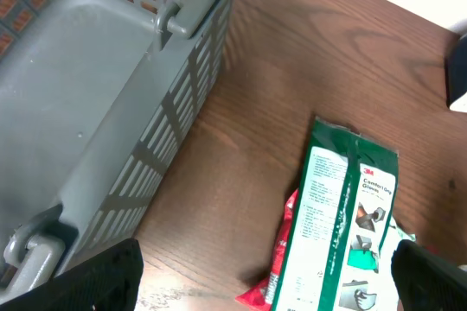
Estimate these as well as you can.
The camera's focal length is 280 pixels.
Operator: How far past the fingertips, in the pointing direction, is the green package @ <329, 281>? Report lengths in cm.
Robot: 16.1 centimetres
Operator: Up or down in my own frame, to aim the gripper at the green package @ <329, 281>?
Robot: Down
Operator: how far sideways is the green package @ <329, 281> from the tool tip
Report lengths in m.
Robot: Right by 0.076 metres
